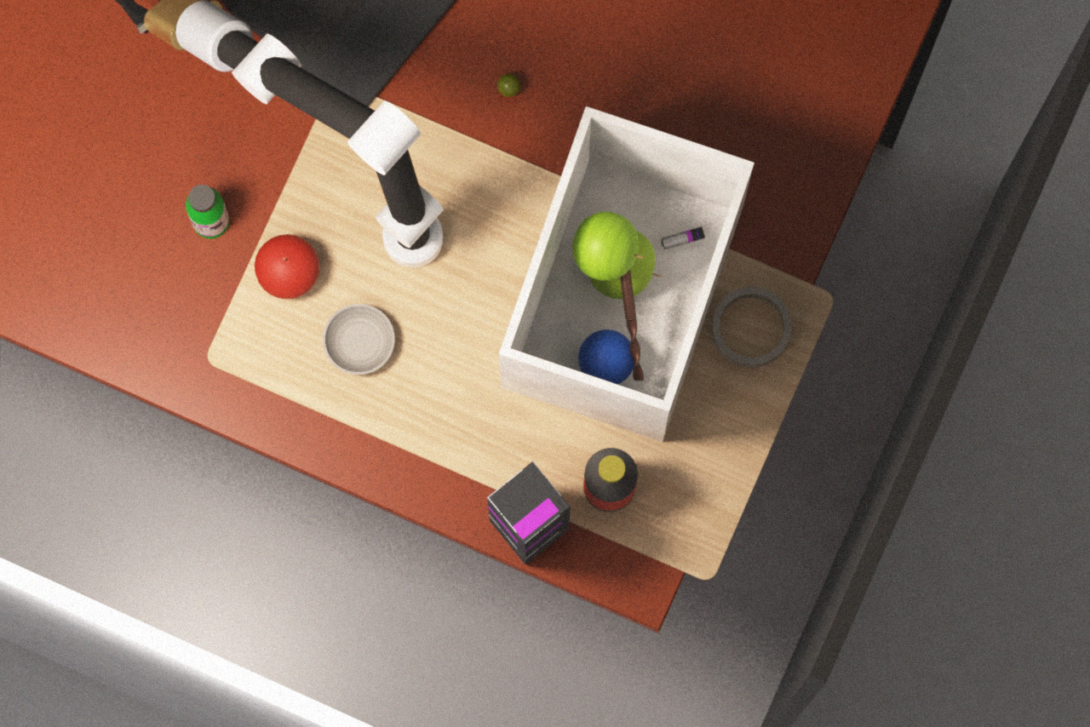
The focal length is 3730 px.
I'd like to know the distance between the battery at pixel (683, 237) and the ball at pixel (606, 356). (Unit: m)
Approx. 0.18m.

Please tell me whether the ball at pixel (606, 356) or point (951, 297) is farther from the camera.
Point (951, 297).

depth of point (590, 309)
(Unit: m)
Approx. 4.39m.

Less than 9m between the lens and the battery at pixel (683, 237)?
Yes.

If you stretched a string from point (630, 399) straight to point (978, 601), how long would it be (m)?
Approx. 1.22m.

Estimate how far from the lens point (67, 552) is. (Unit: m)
Approx. 5.23m.

